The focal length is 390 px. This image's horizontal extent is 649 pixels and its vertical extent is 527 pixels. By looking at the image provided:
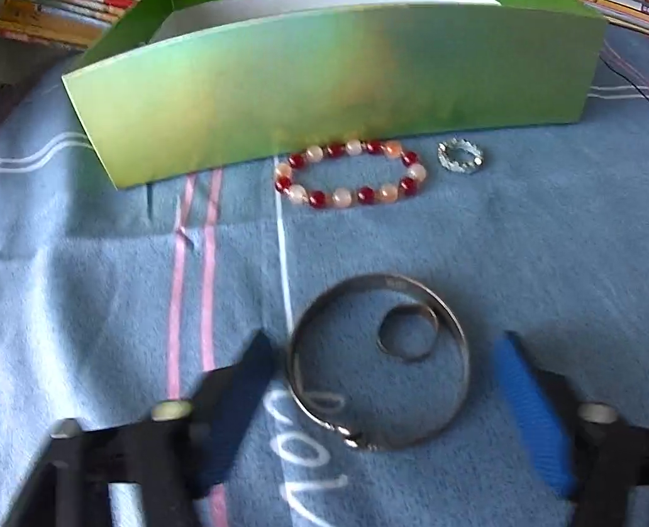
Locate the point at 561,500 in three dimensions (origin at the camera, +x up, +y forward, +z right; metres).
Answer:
(-0.075, 0.085, 0.068)

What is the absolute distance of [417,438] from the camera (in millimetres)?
105

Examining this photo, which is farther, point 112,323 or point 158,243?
point 158,243

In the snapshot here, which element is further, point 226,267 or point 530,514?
point 226,267

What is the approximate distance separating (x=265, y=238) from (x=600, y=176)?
170 mm

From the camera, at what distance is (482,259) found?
141mm

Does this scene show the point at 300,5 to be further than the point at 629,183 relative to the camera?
Yes

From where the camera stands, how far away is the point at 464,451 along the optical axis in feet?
0.333

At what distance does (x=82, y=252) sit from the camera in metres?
0.161

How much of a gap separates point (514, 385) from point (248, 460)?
0.082 metres

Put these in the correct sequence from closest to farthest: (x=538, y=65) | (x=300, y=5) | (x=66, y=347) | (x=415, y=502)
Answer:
(x=415, y=502) → (x=66, y=347) → (x=538, y=65) → (x=300, y=5)

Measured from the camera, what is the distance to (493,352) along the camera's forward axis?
4.68 inches

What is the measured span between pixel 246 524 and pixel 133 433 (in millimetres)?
51

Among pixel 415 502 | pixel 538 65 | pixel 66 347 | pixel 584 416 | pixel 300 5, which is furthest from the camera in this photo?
pixel 300 5

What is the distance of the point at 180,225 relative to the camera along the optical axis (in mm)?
168

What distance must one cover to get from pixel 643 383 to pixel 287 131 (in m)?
0.187

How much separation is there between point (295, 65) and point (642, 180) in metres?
0.192

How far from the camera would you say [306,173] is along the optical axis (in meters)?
0.179

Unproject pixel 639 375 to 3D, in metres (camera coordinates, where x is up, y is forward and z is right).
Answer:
(-0.044, 0.102, 0.112)

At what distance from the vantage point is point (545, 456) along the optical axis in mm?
69

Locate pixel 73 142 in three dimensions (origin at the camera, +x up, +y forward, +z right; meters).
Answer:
(0.077, 0.215, -0.176)

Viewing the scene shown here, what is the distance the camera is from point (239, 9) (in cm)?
27.9

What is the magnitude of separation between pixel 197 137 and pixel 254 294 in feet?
0.272
